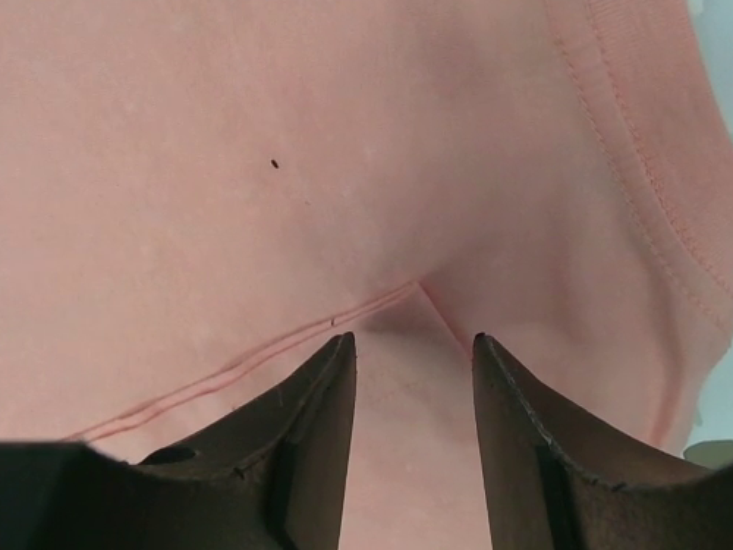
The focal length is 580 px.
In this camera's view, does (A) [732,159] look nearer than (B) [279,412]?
No

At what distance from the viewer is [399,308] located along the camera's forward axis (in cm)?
16.7

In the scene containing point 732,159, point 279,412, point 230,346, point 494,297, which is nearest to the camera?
point 279,412

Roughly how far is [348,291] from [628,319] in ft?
0.260

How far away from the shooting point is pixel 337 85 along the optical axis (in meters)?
0.146

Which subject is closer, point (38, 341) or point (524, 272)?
point (524, 272)

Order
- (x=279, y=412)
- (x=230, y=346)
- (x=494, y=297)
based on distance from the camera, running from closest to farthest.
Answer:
1. (x=279, y=412)
2. (x=494, y=297)
3. (x=230, y=346)

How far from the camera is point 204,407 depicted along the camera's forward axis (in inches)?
7.70

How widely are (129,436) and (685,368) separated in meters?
0.183

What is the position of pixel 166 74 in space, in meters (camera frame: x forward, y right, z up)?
(0.155, -0.052, 0.052)

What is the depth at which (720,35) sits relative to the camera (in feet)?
0.406

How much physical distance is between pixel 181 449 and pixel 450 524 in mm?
141

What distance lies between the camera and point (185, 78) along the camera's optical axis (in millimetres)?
154

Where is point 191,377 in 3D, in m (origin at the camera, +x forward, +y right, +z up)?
(0.192, -0.056, -0.033)

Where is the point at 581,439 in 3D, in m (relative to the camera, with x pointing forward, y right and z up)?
(0.079, 0.030, -0.023)

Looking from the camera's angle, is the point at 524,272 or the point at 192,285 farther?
the point at 192,285

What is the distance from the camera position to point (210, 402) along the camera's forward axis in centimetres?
19.4

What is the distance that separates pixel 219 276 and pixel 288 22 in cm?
7.4

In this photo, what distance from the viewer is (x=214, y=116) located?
156 millimetres

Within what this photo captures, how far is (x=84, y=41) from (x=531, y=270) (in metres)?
0.132

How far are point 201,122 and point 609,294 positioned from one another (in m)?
0.119

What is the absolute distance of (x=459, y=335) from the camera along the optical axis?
16.6 centimetres

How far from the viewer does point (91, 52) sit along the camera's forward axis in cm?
15.6
